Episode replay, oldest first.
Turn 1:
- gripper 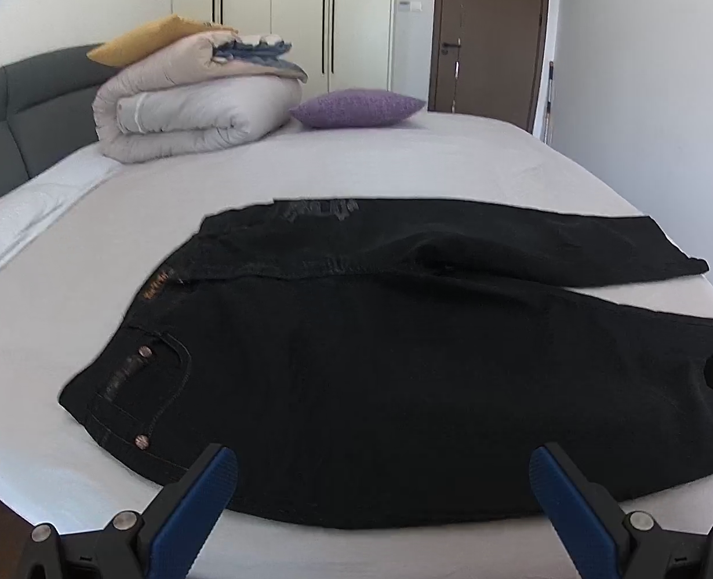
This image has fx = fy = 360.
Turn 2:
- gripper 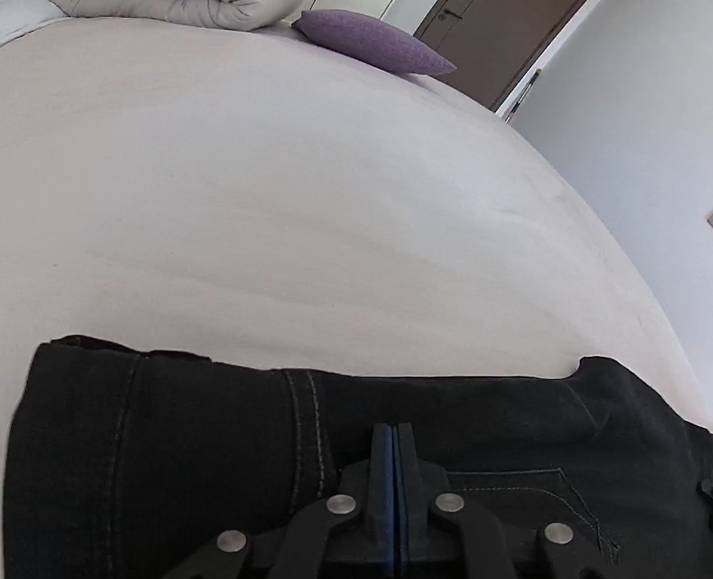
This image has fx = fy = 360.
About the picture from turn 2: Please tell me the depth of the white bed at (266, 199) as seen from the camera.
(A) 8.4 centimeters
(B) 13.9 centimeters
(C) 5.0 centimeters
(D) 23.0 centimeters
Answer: D
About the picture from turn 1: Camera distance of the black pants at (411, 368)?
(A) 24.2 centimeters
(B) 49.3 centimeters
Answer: A
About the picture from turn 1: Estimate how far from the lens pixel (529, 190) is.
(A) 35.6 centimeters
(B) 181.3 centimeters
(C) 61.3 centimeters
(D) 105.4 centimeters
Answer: C
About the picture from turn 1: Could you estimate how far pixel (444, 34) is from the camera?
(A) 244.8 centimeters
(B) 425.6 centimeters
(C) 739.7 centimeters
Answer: A
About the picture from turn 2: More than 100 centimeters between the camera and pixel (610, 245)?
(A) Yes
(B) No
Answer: B
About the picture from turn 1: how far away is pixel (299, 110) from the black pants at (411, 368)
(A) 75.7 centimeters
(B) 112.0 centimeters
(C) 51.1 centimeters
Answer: B
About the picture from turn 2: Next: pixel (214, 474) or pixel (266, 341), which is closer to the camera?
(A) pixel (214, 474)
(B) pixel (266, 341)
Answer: A
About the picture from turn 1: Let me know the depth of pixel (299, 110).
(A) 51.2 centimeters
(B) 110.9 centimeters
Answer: B
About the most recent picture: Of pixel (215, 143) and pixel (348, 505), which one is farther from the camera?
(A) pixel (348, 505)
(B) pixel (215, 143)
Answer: B
